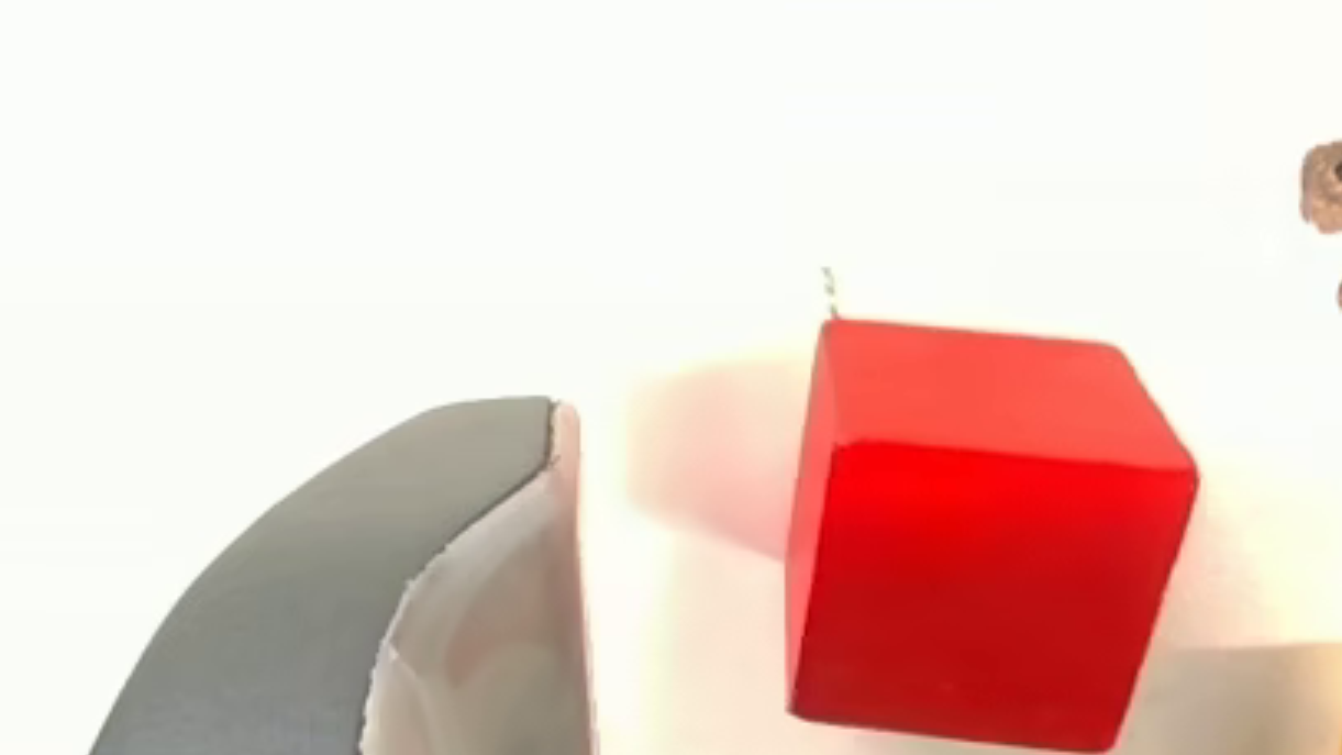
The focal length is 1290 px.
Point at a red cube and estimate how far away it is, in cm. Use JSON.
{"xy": [994, 489], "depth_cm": 14.4}
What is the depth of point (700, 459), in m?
0.191
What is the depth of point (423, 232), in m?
0.180
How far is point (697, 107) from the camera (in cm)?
16.7
